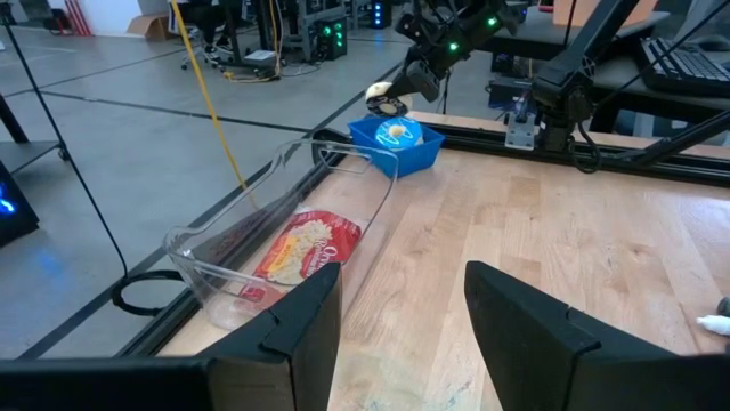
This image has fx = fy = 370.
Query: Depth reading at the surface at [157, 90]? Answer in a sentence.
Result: The estimated depth of the surface at [157, 90] from the camera is 3.76 m.
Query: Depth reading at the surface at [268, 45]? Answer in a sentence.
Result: The estimated depth of the surface at [268, 45] from the camera is 4.44 m.
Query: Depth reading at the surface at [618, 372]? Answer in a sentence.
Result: The estimated depth of the surface at [618, 372] from the camera is 0.05 m.
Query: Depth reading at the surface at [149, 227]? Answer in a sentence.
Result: The estimated depth of the surface at [149, 227] from the camera is 1.88 m.
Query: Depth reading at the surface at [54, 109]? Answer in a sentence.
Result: The estimated depth of the surface at [54, 109] from the camera is 3.38 m.
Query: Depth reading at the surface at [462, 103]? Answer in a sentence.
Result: The estimated depth of the surface at [462, 103] from the camera is 3.13 m.
